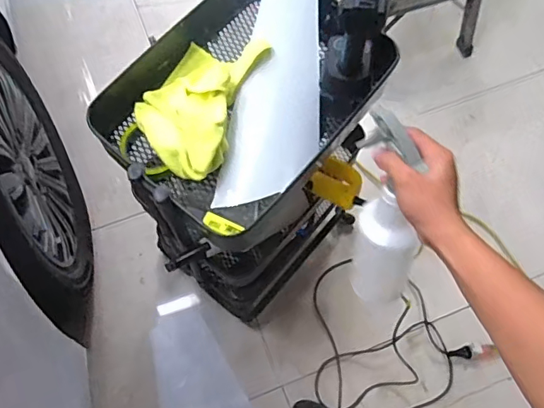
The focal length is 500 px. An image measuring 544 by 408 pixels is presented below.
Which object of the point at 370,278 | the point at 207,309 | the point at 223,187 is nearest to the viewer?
the point at 370,278

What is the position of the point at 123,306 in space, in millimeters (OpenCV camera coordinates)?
(-411, 282, 1370)

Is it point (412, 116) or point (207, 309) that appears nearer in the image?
point (207, 309)

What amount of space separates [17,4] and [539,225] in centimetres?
181.1

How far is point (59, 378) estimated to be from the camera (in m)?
0.847

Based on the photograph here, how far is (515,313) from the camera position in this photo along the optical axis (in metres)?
0.427

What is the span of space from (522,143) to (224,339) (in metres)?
1.110

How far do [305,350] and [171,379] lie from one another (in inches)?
14.30

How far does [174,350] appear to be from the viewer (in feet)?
4.355

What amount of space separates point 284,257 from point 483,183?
772 mm

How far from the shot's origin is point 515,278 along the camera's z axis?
44.6 cm

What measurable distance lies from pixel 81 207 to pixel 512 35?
4.858 feet

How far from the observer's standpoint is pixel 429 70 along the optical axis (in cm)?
172.4

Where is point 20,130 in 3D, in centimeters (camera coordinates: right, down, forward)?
(-59.3, -17.3, 116.8)

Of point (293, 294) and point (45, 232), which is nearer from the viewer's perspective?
point (45, 232)

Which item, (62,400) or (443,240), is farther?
(62,400)

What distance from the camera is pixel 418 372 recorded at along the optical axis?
1.293 meters

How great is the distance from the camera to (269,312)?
1334 millimetres

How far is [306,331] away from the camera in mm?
1332

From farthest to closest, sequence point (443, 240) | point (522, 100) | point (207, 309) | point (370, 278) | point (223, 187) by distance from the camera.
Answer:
point (522, 100), point (207, 309), point (223, 187), point (370, 278), point (443, 240)

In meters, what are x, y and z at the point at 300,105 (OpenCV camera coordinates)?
(0.045, -0.155, 0.784)

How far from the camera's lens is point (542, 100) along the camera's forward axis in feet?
5.294

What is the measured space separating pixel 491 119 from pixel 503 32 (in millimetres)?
313
